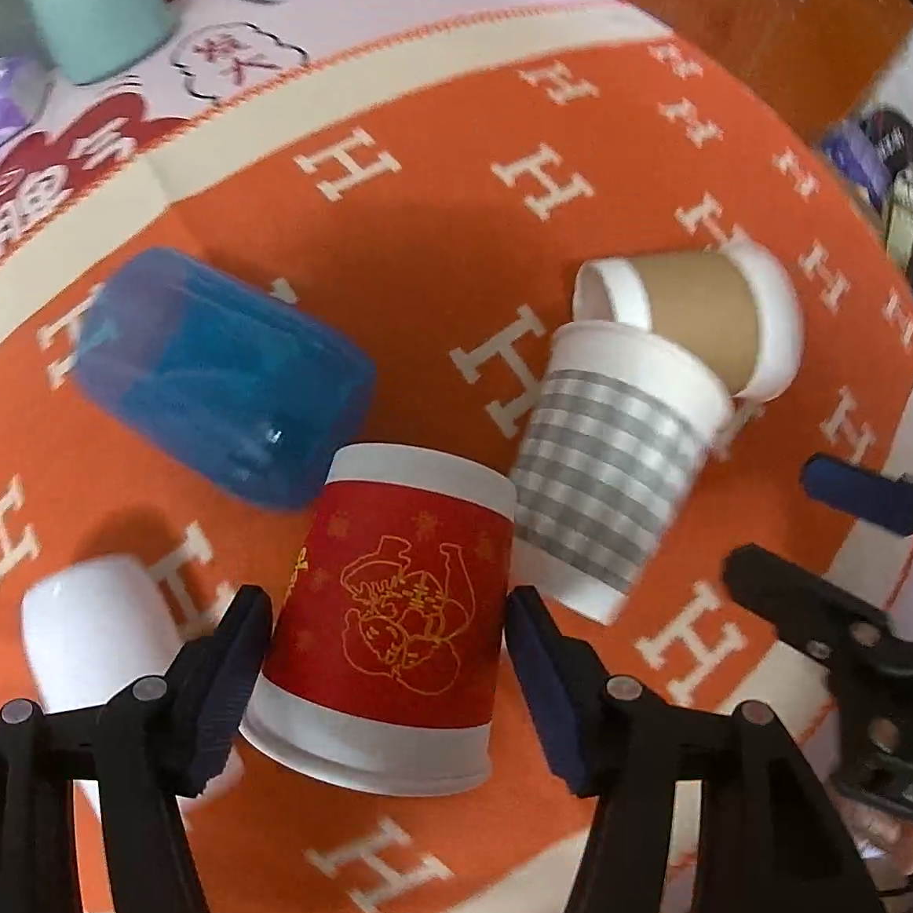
Should someone behind the camera, looking the same way, grab the brown cup located at (701,315) with their left or right hand to avoid reaching across their body? Answer in JSON. -> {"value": "right"}
If the white cup located at (96,638) drifted to the left in the image, would it gain clearance from the brown cup located at (701,315)? Answer in JSON. -> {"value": "yes"}
Would the grey checked cup located at (614,472) appear on the right or left if this photo were shown unmirrored? Answer in JSON. -> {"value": "right"}
If the picture were gradually cropped from its left side, which of the white cup located at (96,638) or the red cup located at (393,629) would survive longer? Answer in JSON. -> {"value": "the red cup"}
Which side of the blue plastic cup located at (220,379), right or left in the camera view, faces away from the grey checked cup located at (614,472)? Answer in JSON. -> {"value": "left"}
